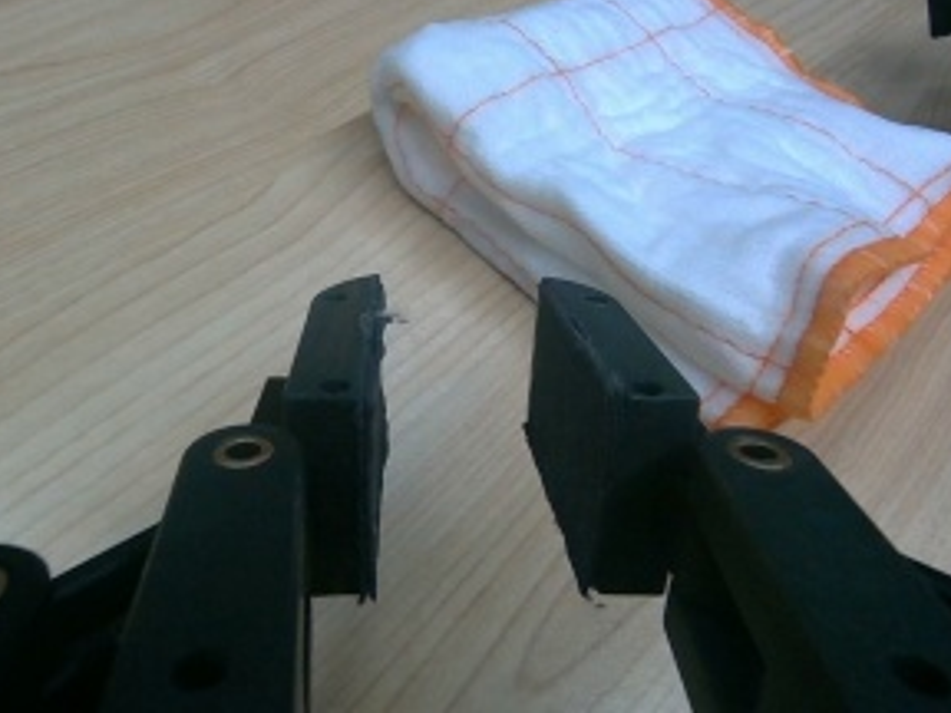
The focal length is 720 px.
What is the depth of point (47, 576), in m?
0.061
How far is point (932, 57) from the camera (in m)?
0.265
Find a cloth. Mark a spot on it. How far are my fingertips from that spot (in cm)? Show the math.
Where the fingertips would meet: at (454, 365), depth ≈ 11.4 cm
Cloth: at (612, 130), depth ≈ 18.6 cm
Ahead = object depth − fingertip depth = 18.6 − 11.4 = 7.2 cm
Right of the fingertips ≈ 4.7 cm
Down from the fingertips ≈ -5.6 cm
Straight-line distance = √(ahead² + right² + down²) = √(7.2² + 4.7² + (-5.6)²) = 10.3 cm
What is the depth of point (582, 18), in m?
0.205
